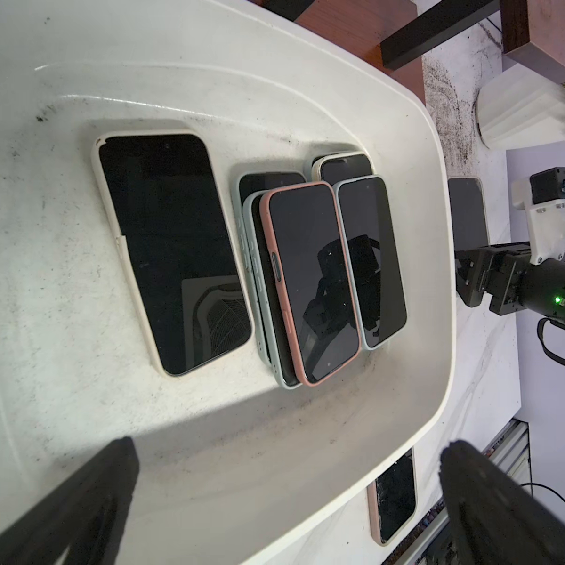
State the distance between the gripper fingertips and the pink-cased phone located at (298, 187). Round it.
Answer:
8 inches
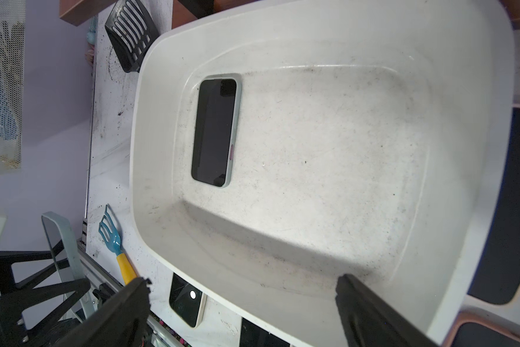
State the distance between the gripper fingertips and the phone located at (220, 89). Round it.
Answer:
11 inches
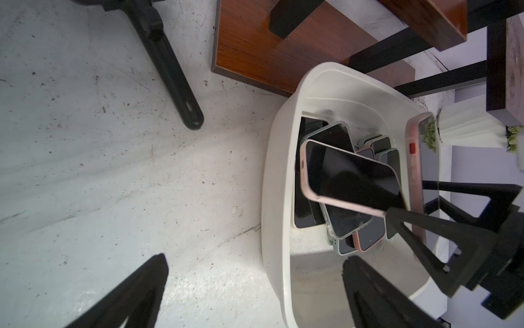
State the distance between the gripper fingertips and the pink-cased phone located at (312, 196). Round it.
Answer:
5 inches
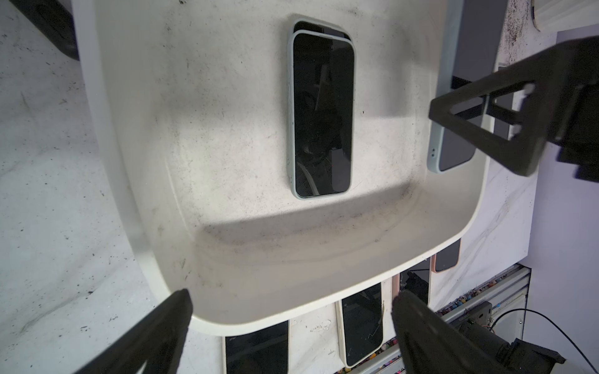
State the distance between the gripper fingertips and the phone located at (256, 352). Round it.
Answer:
8 inches
